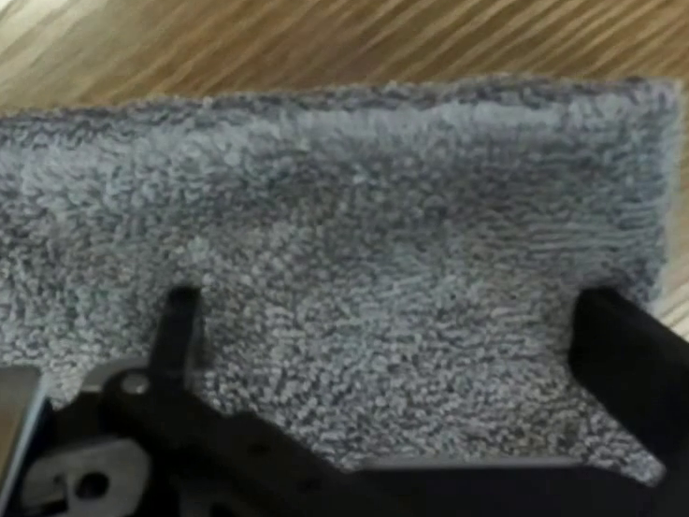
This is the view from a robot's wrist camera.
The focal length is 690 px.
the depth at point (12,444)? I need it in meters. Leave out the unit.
0.094
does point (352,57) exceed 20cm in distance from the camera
No.
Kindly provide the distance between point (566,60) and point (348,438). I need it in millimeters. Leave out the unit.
99
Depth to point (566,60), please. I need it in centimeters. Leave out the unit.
15.2
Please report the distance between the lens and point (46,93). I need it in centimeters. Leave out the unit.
14.2
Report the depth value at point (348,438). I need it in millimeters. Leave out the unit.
167
